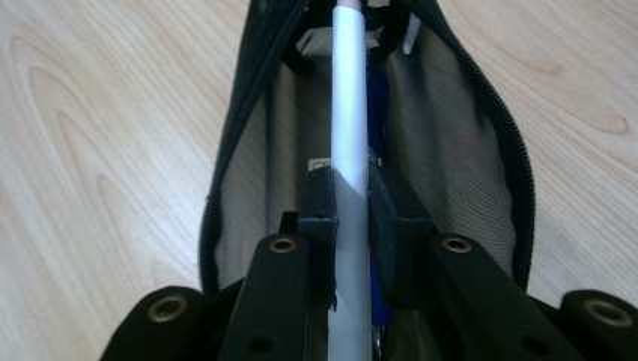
**How far does the blue pen at pixel 378,113 lie from the point of view of this shot? I need it in centimetres.**
16.5 cm

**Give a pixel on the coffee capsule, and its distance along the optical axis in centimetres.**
not in the image

**How far away from the viewer does point 390,56 sit? I need it in centimetres.**
17.2 cm

**If you measured from the camera, would point 190,300 or point 619,152 be closer?**
point 190,300

